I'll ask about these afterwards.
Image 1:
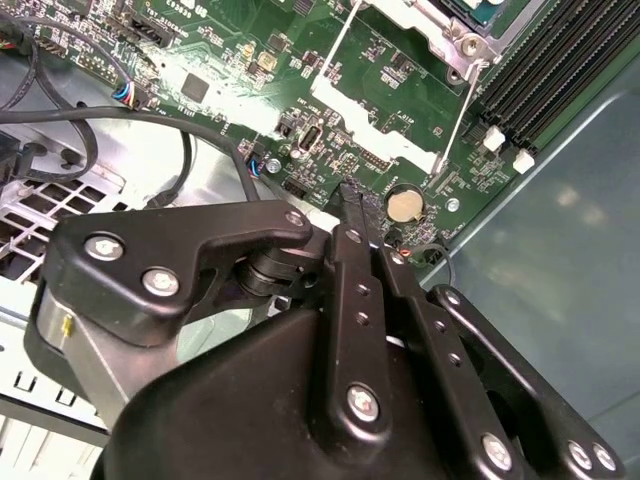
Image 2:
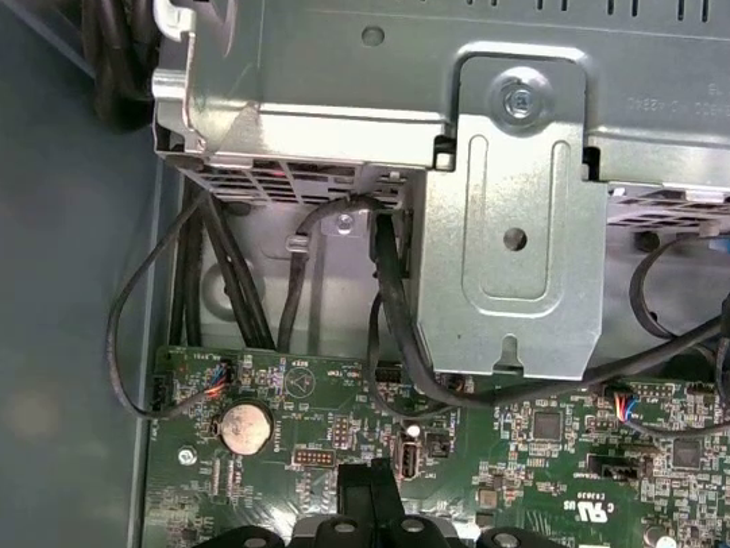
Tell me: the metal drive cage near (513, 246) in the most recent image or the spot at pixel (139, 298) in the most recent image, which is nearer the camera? the metal drive cage near (513, 246) in the most recent image
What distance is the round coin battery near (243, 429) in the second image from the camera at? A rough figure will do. about 21 cm
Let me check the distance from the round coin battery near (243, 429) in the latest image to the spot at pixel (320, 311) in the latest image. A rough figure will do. about 6 cm
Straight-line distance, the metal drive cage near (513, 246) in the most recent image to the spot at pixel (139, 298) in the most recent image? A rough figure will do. about 14 cm
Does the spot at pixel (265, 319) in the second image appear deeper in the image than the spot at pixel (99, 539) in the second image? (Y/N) Y
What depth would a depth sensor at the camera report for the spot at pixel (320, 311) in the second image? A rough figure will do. about 23 cm
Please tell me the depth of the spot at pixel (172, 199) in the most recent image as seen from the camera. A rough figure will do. about 22 cm
